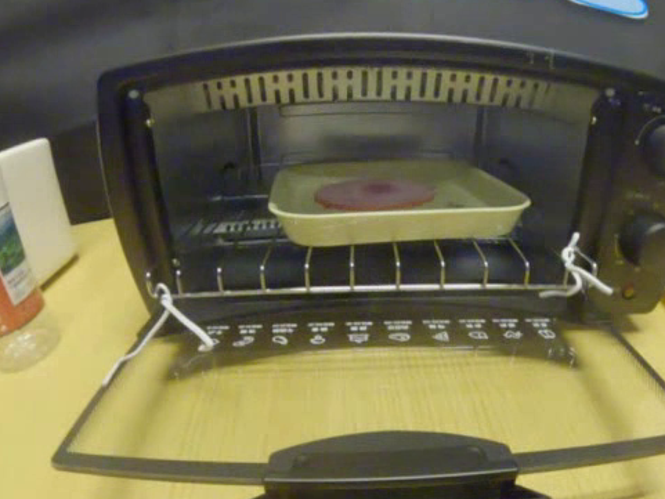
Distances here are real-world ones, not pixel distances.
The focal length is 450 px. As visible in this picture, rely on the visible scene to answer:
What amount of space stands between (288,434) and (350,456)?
0.254ft

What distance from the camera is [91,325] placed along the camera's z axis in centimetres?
33.6

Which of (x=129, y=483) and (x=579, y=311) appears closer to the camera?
(x=129, y=483)

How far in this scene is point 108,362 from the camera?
0.284m

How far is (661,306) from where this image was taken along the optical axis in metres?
0.299

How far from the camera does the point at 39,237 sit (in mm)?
405

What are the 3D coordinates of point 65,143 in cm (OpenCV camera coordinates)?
(-39.2, -20.4, 55.6)

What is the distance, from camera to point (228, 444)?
0.667 feet

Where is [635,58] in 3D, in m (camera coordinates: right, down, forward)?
(0.396, -0.345, 0.467)

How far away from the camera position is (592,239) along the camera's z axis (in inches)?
9.72

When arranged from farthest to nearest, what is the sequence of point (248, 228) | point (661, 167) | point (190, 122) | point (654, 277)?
point (248, 228) → point (190, 122) → point (654, 277) → point (661, 167)

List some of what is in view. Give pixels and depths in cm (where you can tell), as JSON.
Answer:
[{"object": "wire rack", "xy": [362, 263]}, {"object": "handle", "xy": [390, 463], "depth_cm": 13.4}, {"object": "pale rectangular tray", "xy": [397, 205]}]

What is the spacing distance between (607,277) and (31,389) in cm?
41.7

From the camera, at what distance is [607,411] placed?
197 mm

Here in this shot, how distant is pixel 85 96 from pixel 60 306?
14.28 inches

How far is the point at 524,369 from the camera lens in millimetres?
242

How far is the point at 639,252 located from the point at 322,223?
7.68 inches

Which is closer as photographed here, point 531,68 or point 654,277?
point 531,68
